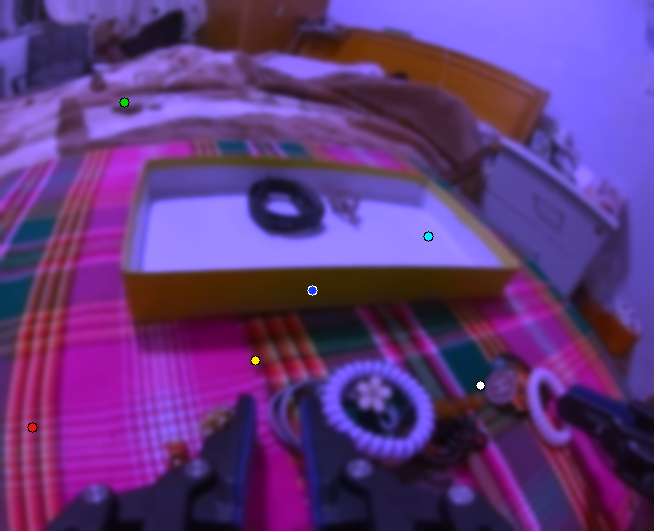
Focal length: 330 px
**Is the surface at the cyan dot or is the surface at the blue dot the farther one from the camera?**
surface at the cyan dot

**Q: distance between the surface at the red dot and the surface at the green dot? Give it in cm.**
86.0

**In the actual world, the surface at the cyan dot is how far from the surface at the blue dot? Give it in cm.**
17.0

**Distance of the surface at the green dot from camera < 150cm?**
Yep

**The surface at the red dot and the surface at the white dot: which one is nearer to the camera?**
surface at the red dot

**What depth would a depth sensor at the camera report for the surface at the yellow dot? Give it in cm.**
15.4

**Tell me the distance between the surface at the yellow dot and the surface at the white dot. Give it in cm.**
13.6

